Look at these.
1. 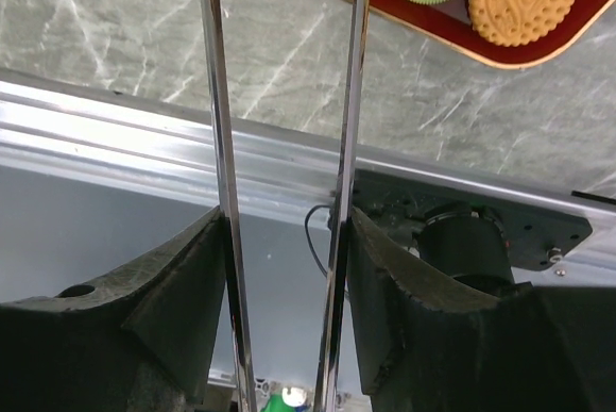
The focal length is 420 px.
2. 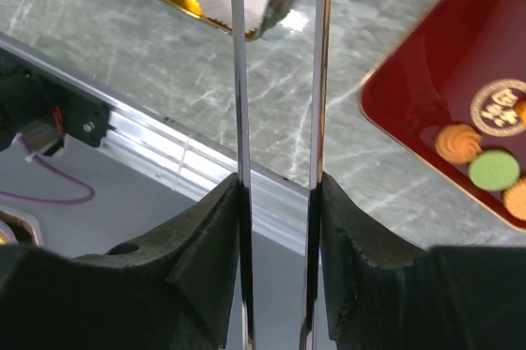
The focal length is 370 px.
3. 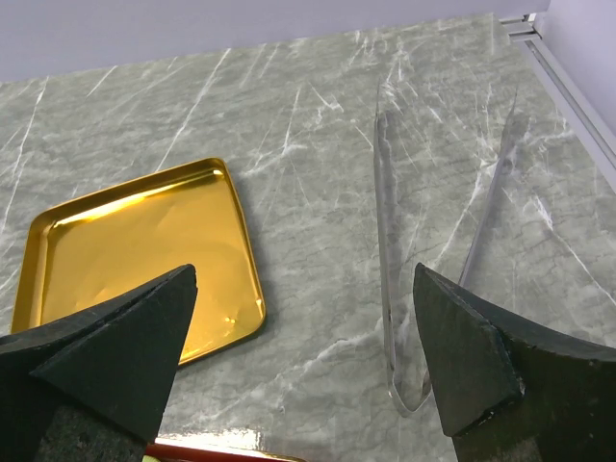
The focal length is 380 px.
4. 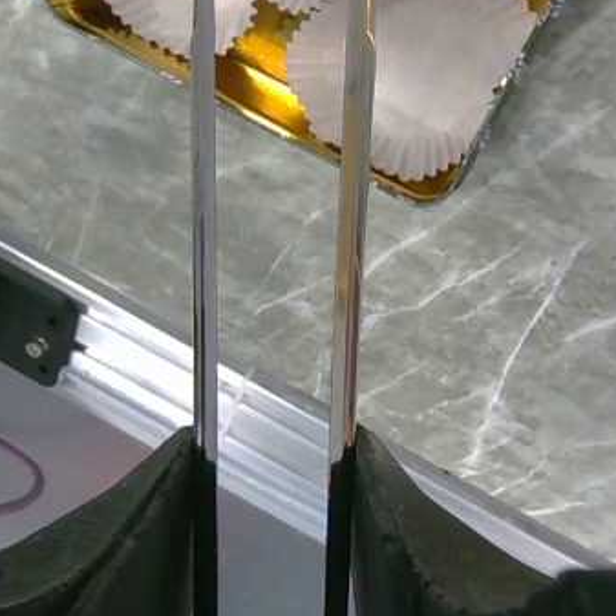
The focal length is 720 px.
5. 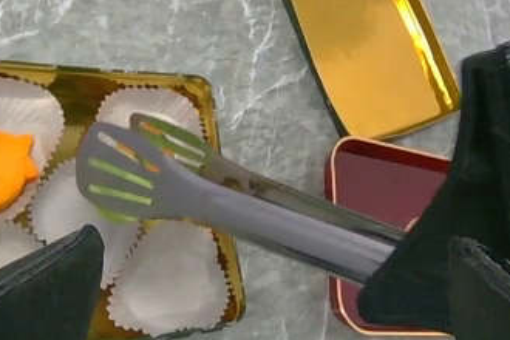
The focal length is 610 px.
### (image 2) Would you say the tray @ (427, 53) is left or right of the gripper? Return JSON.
{"result": "right"}

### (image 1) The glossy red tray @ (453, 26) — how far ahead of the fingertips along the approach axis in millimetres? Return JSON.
{"result_mm": 114}

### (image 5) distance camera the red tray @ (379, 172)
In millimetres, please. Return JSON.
{"result_mm": 552}

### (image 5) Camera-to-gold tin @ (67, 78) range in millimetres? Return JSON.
{"result_mm": 381}

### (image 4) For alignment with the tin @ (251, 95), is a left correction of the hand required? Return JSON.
{"result": true}

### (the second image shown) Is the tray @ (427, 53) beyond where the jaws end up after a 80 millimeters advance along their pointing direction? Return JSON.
{"result": true}

